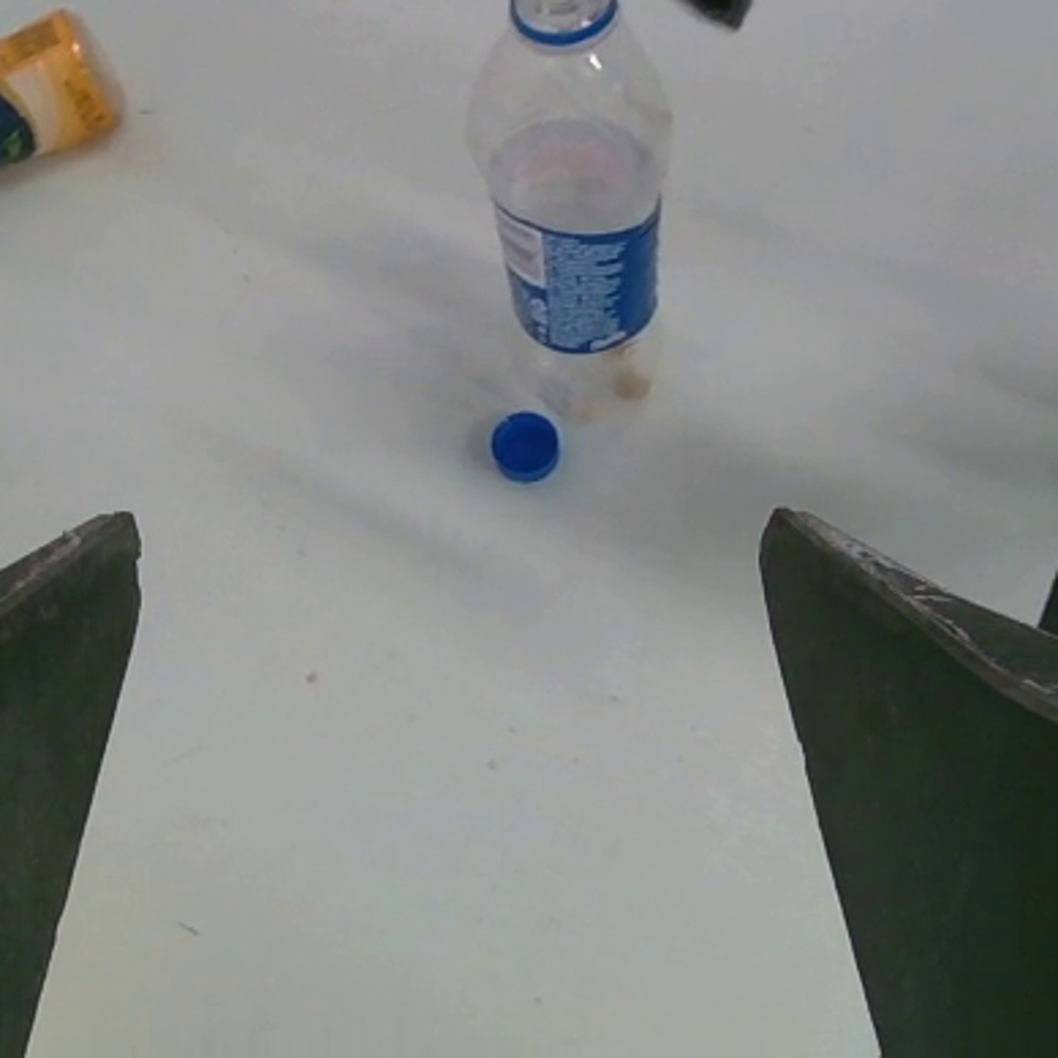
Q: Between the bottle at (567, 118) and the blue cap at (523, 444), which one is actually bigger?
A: The bottle
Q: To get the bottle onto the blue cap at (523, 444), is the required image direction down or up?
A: Down
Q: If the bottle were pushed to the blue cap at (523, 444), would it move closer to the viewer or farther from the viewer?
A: Farther
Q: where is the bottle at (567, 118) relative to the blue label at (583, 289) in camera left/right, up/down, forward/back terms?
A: Left: 0.5 in, up: 1.8 in and back: 2.4 in
